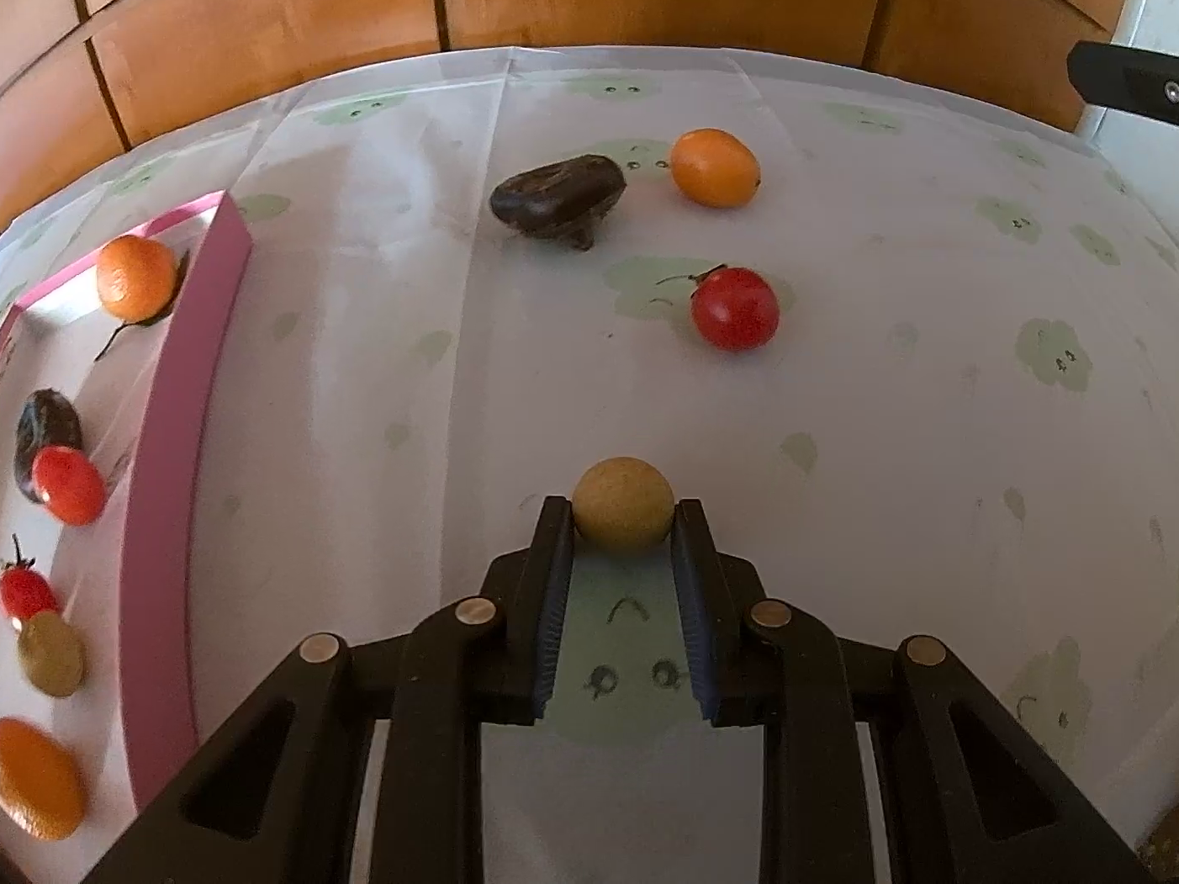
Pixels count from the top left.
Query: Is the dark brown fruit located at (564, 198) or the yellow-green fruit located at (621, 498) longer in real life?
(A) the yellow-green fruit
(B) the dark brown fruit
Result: (B) the dark brown fruit
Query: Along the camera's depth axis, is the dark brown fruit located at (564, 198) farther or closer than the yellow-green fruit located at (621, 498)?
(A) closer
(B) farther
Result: (B) farther
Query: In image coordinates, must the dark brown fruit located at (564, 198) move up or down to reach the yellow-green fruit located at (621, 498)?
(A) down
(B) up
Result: (A) down
